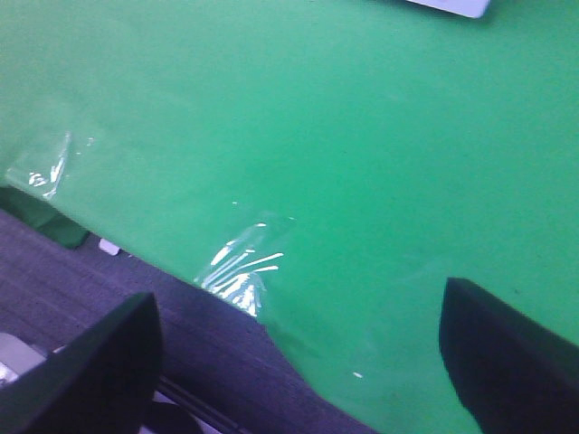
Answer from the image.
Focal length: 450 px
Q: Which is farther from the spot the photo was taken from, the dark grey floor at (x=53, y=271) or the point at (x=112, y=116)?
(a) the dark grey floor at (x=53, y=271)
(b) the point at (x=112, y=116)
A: (a) the dark grey floor at (x=53, y=271)
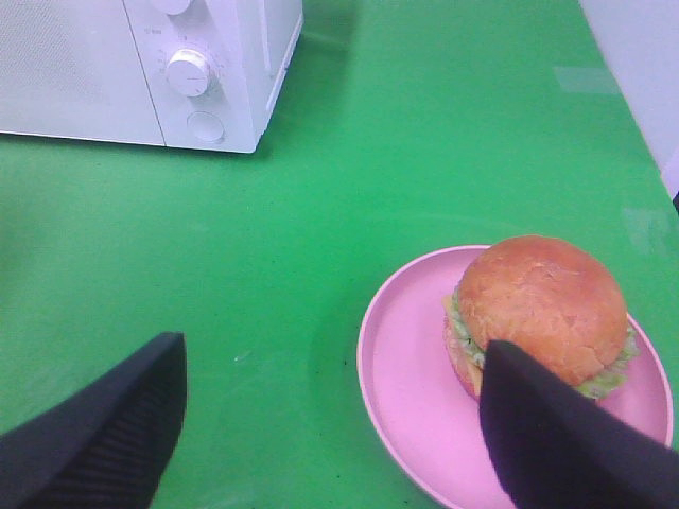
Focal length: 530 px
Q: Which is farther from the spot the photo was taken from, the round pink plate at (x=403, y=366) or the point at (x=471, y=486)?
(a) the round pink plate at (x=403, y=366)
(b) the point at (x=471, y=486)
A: (a) the round pink plate at (x=403, y=366)
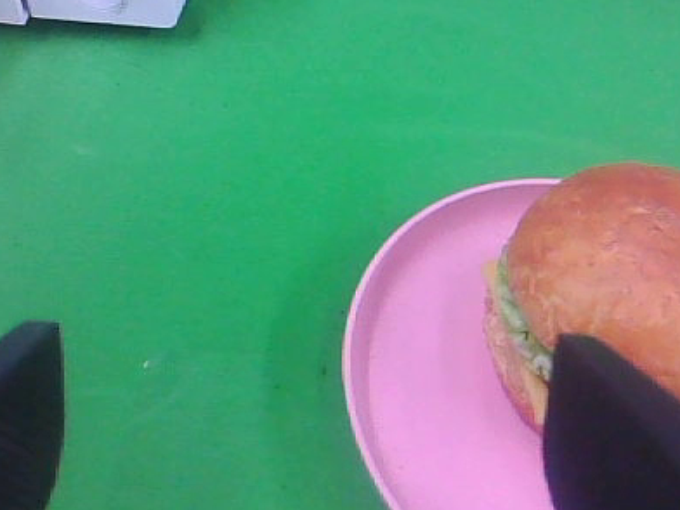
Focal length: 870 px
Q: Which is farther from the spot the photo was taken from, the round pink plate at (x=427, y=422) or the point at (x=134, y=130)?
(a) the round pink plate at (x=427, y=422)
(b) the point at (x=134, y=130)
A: (b) the point at (x=134, y=130)
